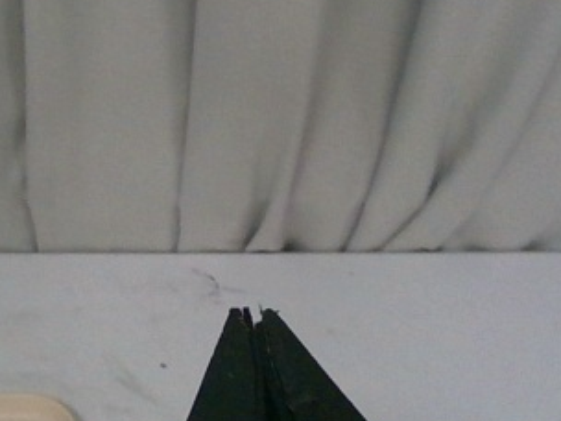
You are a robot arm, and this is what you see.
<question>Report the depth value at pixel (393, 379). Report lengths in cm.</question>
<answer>Depth: 47.9 centimeters.</answer>
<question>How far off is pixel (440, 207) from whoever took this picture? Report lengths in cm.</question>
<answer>It's roughly 53.7 centimeters from the lens.</answer>
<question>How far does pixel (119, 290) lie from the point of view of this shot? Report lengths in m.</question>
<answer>Around 0.517 meters.</answer>
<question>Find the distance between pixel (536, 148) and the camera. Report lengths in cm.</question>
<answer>51.5 centimeters, roughly.</answer>
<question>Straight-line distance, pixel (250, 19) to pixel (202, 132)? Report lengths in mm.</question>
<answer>I'd say 86 millimeters.</answer>
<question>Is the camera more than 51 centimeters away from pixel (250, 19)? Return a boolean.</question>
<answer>False</answer>
